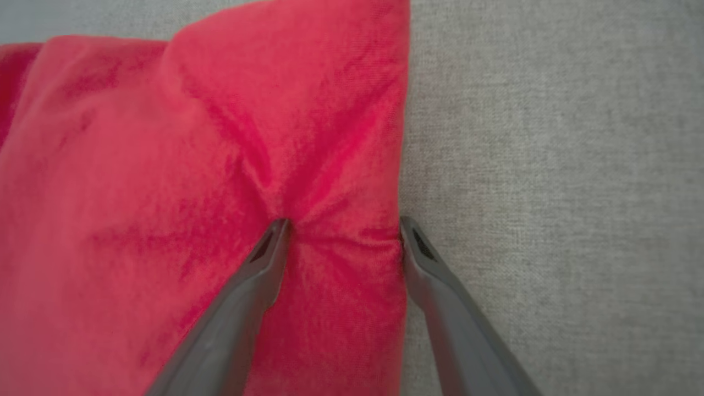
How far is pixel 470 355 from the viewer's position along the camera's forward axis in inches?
2.38

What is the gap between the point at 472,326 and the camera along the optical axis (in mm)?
65

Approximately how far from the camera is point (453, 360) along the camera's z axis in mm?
62

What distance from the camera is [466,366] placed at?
59 mm
